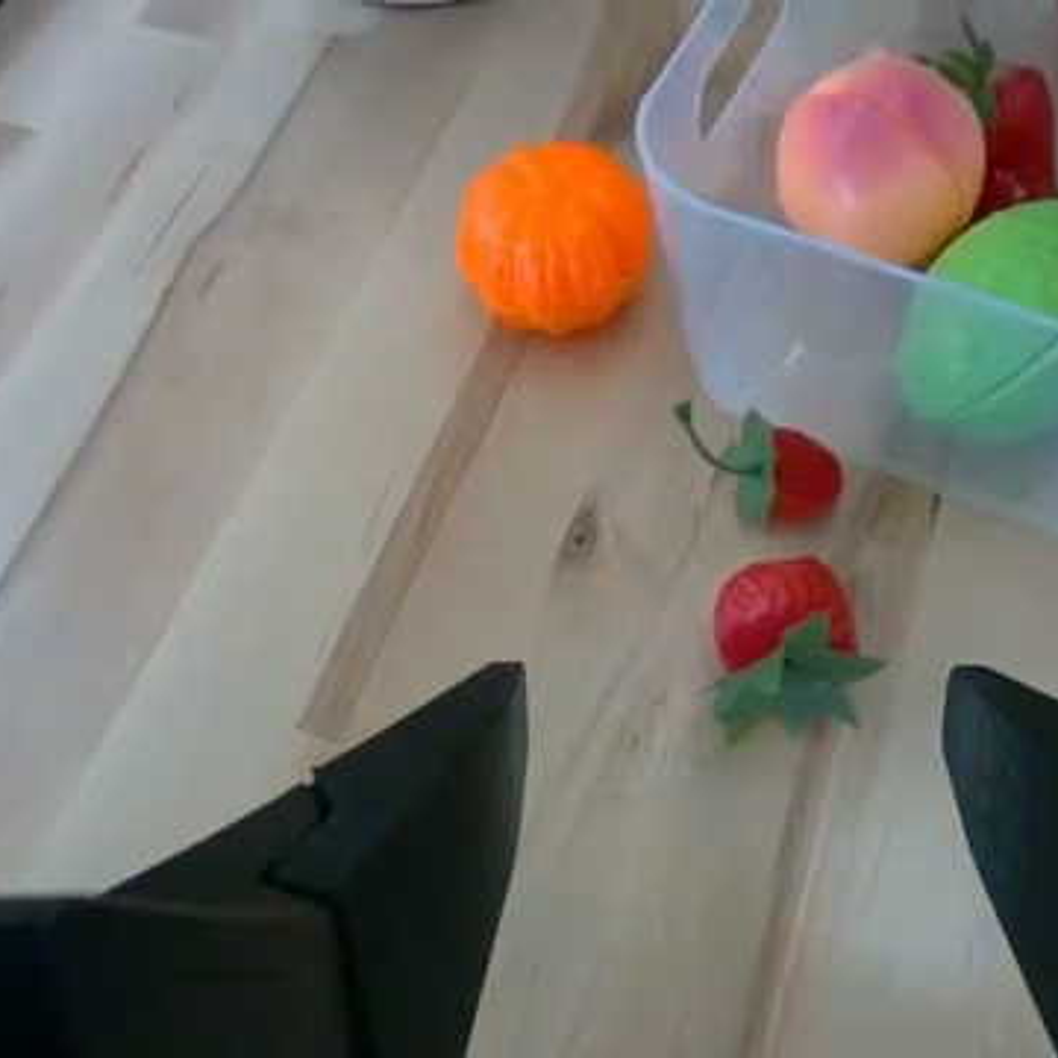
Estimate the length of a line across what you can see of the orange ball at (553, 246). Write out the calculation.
Real size: about 5.1 cm
Edge pixels: (553, 142), (553, 336)
Size in pixels = 336 - 142 = 194 px
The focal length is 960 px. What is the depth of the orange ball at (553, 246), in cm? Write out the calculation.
Depth = focal length * real size / size in pixels = 960 * 5.1 / 194 = 25.2 cm
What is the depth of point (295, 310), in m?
0.278
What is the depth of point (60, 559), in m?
0.248
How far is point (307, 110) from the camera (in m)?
0.311
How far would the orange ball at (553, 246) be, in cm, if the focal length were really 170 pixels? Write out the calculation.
Depth = focal length * real size / size in pixels = 170 * 5.1 / 194 = 4.5 cm
